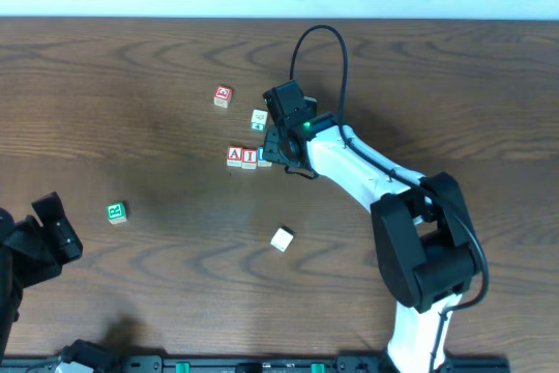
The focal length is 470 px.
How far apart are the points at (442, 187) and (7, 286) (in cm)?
41.6
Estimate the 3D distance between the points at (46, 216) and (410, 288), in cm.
37.0
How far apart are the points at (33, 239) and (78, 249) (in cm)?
4.8
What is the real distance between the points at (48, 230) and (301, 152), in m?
0.37
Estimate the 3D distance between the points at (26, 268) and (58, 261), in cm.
2.8
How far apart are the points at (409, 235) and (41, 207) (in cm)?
36.3
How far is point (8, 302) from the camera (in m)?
0.37
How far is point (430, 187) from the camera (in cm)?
49.9
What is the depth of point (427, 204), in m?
0.53
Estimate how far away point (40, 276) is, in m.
0.44
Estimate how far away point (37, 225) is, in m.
0.42
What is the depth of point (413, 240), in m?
0.49
